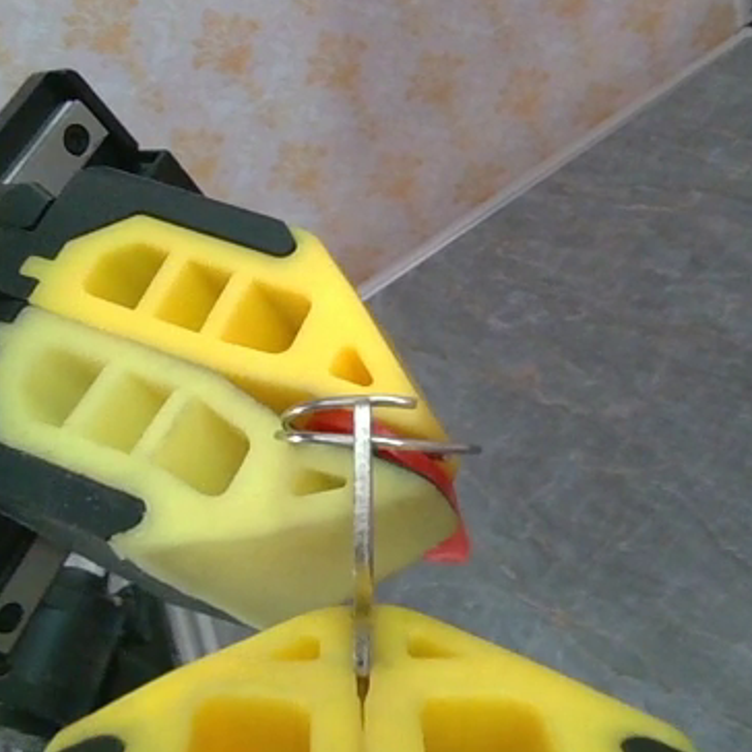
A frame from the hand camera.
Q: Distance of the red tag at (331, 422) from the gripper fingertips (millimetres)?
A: 27mm
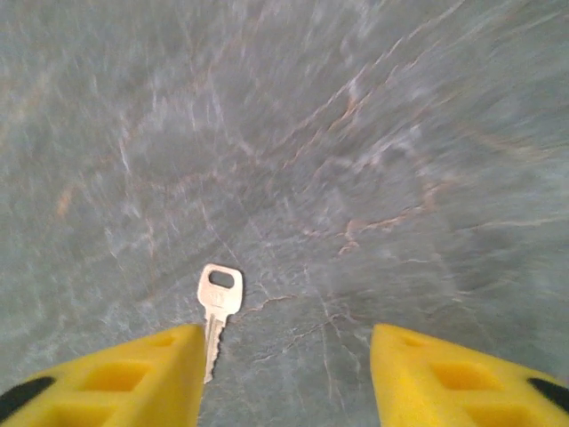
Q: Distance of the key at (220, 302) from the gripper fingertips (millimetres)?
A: 70mm
